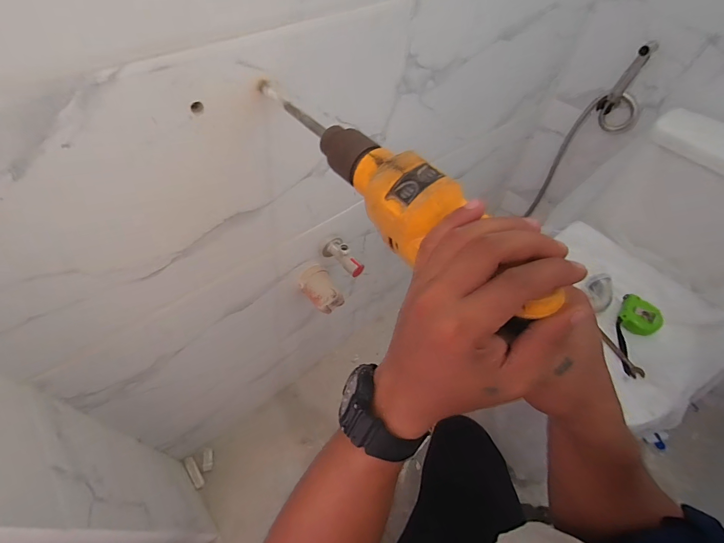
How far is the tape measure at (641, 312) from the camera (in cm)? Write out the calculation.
Endpoints: (621, 303), (662, 326)
Real size ≈ 8.8 cm
Size in pixels = √((662 - 621)² + (326 - 303)²) = 47 px
Focal length ≈ 360 px
Depth = focal length × real size / size in pixels = 360 × 8.8 / 47 = 67.4 cm
